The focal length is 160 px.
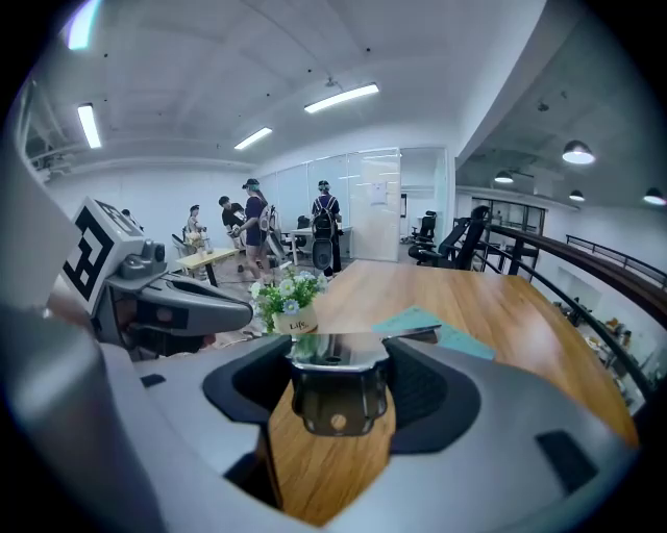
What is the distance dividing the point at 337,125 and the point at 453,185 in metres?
2.816

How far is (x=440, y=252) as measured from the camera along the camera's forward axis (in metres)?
2.084

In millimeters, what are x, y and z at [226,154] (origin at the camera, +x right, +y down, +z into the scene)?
(-3137, -3029, 3342)

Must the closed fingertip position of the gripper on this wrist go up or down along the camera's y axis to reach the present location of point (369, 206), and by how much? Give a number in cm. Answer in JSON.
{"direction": "up", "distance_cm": 125.8}

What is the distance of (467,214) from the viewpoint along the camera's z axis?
4.355 meters

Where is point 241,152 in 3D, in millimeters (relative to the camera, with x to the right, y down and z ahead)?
(-2854, -3232, 3626)

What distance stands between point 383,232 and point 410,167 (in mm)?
2264

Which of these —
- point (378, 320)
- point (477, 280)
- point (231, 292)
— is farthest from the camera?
point (231, 292)

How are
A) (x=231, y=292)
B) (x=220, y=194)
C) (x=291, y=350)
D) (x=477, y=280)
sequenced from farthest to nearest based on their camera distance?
(x=220, y=194), (x=231, y=292), (x=477, y=280), (x=291, y=350)

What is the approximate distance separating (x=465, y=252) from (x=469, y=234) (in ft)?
0.608

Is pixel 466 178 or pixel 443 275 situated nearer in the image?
pixel 443 275

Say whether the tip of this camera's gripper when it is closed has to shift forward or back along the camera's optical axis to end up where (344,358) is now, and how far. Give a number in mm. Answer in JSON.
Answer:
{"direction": "back", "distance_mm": 37}

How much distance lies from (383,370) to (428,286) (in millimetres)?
639

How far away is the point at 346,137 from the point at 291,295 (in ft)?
12.718

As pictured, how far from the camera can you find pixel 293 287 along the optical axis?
343mm

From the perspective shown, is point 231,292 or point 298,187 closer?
point 231,292

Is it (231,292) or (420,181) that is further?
(420,181)

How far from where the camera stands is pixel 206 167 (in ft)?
10.259

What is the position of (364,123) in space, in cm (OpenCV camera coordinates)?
(55.4, -295.6, 266.8)

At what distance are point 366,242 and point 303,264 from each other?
149.0 centimetres

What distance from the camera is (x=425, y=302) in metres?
0.496

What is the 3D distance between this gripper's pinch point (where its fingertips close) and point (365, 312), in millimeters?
393

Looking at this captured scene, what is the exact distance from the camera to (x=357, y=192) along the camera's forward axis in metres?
3.270

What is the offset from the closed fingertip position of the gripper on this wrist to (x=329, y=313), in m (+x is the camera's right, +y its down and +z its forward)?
(-0.019, 0.111, 0.371)

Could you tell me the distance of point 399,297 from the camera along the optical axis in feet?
1.784

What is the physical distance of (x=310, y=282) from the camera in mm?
372

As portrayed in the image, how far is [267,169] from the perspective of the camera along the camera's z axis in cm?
410.2
